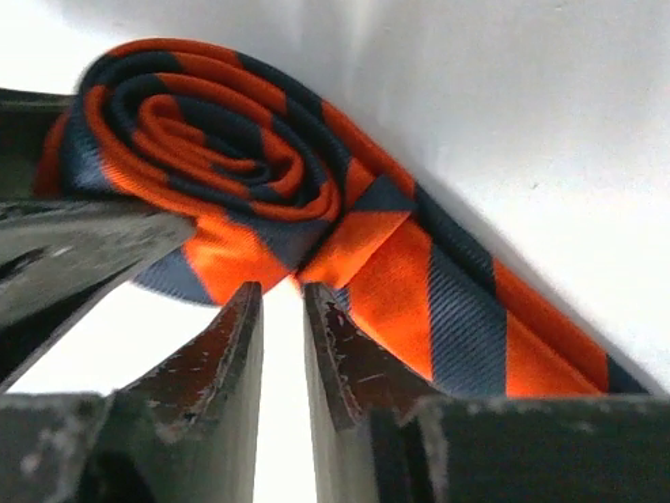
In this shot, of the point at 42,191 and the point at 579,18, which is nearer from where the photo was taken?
the point at 579,18

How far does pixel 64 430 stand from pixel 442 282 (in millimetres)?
123

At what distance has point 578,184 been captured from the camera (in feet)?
0.441

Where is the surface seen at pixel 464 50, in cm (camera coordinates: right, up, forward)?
(2.9, 4.6, 13.5)

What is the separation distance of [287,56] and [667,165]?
0.095m

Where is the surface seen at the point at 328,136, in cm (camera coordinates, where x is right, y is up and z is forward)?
(-0.2, 3.0, 15.2)

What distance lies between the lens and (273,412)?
0.223 m

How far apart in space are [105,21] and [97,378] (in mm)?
179

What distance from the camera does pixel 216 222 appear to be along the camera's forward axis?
135mm

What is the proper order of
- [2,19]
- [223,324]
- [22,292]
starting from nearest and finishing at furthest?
[223,324]
[22,292]
[2,19]

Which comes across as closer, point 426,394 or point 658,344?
point 426,394

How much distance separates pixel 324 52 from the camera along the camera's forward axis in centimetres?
15.3

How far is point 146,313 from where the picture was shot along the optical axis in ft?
0.796

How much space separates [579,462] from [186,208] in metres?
0.109

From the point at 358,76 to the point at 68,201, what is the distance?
7.8cm

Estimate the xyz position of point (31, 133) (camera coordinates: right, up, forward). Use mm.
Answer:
(-81, 32, 149)

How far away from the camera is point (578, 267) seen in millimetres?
142

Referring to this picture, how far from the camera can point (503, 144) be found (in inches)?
5.47

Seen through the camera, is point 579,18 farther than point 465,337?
No

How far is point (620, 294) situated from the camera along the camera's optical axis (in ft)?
0.458

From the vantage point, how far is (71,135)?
125mm

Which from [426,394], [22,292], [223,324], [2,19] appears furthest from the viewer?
[2,19]

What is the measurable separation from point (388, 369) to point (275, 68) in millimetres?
96
